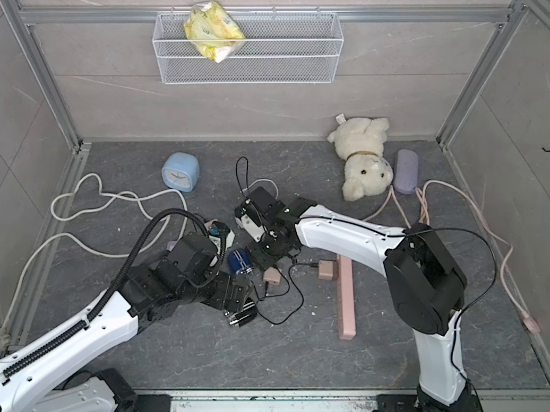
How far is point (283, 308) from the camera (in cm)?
89.1
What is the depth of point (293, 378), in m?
0.798
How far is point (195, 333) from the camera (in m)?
0.861
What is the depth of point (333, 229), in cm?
61.7
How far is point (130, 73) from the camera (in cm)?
109.4
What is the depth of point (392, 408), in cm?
75.6
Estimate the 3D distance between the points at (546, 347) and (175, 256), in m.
0.893
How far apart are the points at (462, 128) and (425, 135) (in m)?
0.105
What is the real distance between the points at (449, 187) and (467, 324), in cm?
38.4
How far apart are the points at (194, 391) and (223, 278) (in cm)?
29.3
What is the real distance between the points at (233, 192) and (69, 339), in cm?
67.5
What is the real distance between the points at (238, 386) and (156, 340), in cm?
19.9
